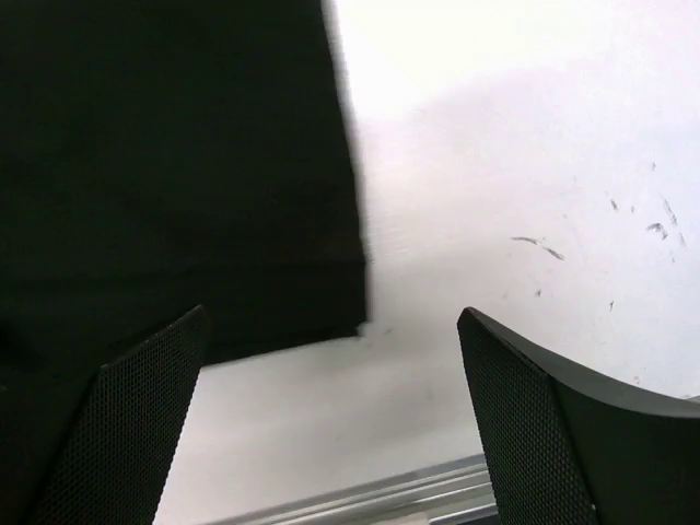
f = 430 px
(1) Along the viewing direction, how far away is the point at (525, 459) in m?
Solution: 0.095
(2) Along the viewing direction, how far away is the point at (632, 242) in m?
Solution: 0.274
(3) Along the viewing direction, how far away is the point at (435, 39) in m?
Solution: 0.240
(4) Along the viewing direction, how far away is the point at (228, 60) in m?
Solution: 0.221
